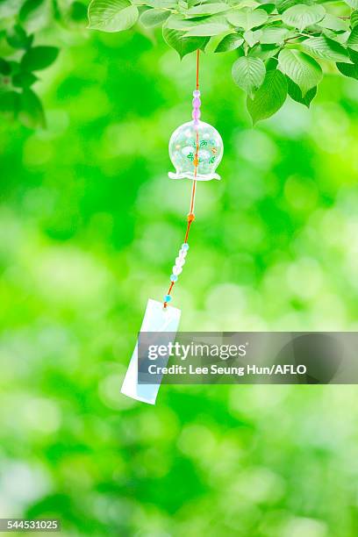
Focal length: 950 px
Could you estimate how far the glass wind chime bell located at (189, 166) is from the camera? approx. 118 cm
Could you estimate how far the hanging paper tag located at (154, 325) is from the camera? approx. 122 cm
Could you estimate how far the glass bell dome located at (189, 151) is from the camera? approx. 117 cm
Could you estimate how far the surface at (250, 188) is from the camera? approx. 150 cm
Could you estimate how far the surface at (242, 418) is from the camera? approx. 148 cm
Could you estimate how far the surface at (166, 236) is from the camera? approx. 150 cm
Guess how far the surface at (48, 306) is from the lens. approx. 148 cm
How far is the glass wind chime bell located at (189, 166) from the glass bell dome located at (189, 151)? approx. 2 cm
